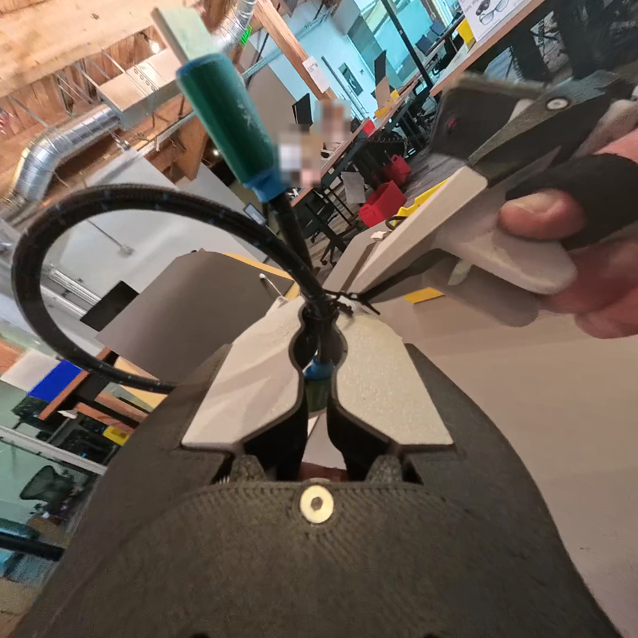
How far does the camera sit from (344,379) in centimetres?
8.0

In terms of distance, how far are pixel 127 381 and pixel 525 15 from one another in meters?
1.827

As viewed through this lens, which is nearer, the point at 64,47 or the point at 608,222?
the point at 608,222

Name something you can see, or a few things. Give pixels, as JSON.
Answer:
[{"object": "thin black tie", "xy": [348, 297]}, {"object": "coiled black braided HDMI cable", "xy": [48, 221]}]

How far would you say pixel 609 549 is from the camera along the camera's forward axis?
0.181m

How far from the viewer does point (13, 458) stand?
4.096 m

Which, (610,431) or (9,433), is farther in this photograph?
(9,433)

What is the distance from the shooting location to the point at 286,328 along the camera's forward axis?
0.330 ft

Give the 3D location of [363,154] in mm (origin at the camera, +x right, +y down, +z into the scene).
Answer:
(510, -1905, 3103)

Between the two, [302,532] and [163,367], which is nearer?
[302,532]

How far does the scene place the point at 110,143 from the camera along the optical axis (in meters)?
3.317

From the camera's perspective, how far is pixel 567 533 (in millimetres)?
198

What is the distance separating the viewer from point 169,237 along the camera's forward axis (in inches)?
173.37

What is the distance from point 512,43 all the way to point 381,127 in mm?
1757

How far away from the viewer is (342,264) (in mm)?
942

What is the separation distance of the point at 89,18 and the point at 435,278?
4.269 meters

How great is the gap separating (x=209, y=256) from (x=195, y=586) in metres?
0.660

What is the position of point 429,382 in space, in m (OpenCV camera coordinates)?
(0.033, 0.019, 0.079)
